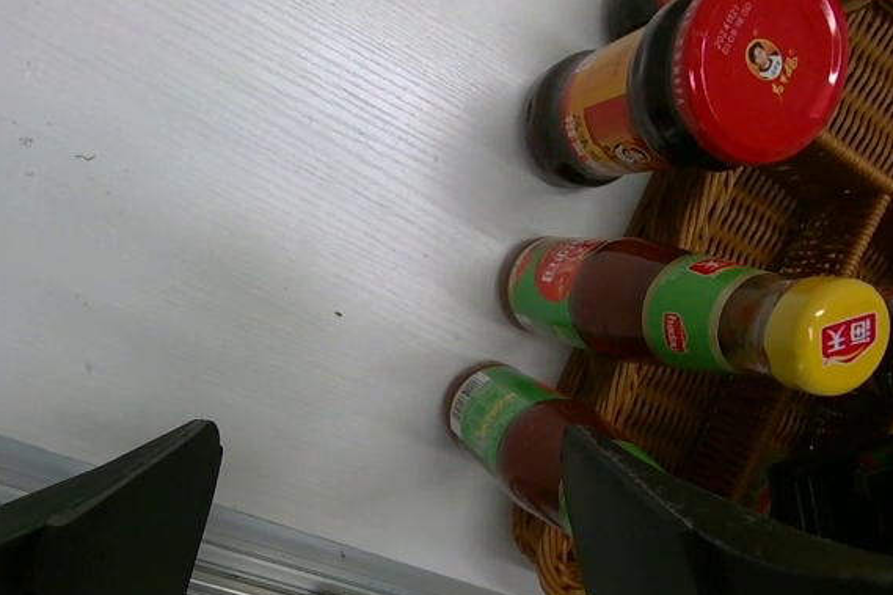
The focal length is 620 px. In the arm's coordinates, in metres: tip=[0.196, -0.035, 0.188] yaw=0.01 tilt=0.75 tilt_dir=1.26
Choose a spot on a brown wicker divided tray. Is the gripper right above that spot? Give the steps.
Brown wicker divided tray: at (837, 212)
Spot straight below the gripper: (301, 341)
Error right in the image: about 0.295 m
Error up in the image: about 0.069 m
Image right, in the arm's axes = (cos(yaw), sin(yaw)) = (cos(0.01), sin(0.01)) = (1.000, 0.010)
Image up, in the arm's axes = (-sin(yaw), cos(yaw)) = (-0.010, 1.000)
Move = error right * image right + error up * image up = 0.295 * (1.000, 0.010) + 0.069 * (-0.010, 1.000) = (0.294, 0.072) m
Goal = tip + move = (0.196, -0.035) + (0.294, 0.072) = (0.490, 0.037) m
Length of the move = sqrt(0.294^2 + 0.072^2) = 0.303 m
Lined up (within 0.02 m)? 0.303 >= 0.02, so no
